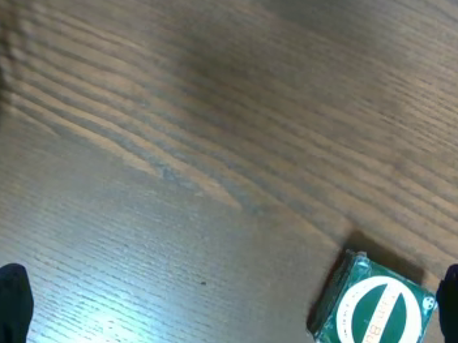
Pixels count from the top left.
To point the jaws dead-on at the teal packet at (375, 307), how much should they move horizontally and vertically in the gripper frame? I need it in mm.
right 92 mm, then down 141 mm
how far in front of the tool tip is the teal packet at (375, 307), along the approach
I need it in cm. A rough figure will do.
around 12 cm
